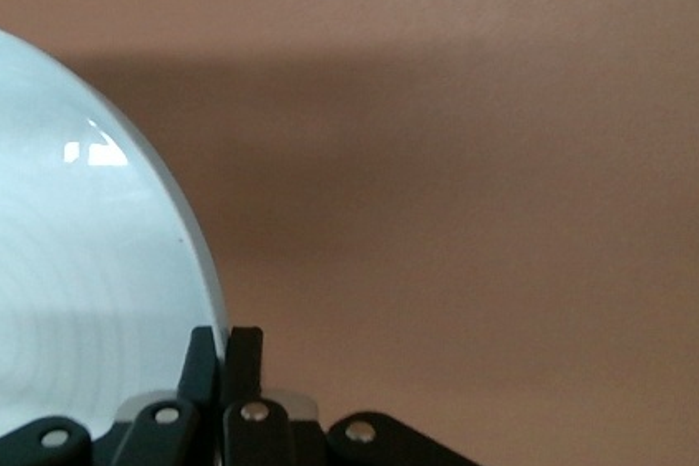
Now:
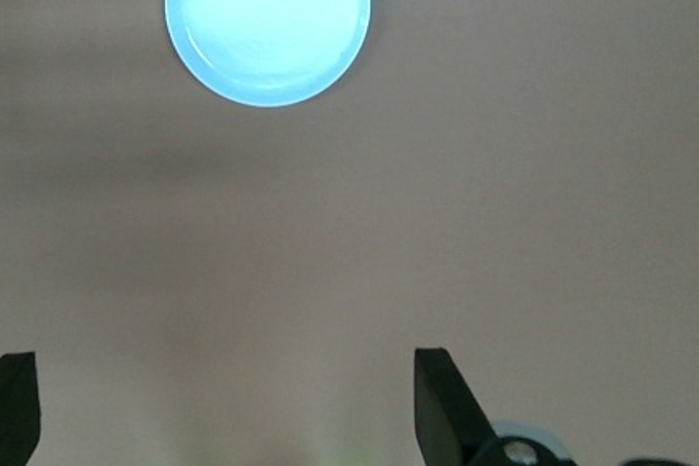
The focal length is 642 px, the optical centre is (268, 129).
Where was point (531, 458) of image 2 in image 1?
on the gripper
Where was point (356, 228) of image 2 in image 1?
out of view
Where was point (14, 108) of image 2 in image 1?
out of view
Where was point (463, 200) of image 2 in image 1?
out of view
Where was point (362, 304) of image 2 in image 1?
out of view
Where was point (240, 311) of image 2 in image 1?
out of view
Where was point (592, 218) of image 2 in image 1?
out of view
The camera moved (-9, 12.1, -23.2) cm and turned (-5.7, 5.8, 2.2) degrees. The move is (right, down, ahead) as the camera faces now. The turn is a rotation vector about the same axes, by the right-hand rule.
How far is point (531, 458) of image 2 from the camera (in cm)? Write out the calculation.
In image 1: it moves with the camera, so can't triangulate
Estimated depth ≈ 10.2 cm
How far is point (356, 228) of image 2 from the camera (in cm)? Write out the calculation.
In image 1: out of view, so can't triangulate
Estimated depth ≈ 64.9 cm
